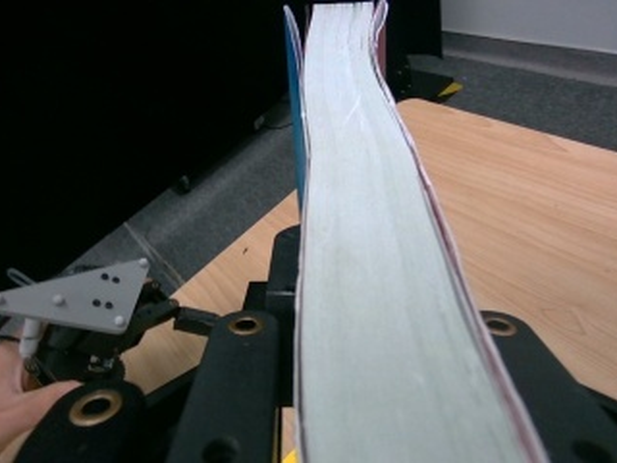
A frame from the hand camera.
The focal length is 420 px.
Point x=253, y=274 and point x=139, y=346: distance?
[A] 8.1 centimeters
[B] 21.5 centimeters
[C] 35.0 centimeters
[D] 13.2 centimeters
D
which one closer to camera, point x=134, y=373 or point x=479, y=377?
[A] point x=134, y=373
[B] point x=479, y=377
B
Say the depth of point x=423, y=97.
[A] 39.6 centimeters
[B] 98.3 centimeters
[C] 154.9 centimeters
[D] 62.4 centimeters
C
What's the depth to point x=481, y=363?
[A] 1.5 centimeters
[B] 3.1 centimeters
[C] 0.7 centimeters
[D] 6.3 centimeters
D
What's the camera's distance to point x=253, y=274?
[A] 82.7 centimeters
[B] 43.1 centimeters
B
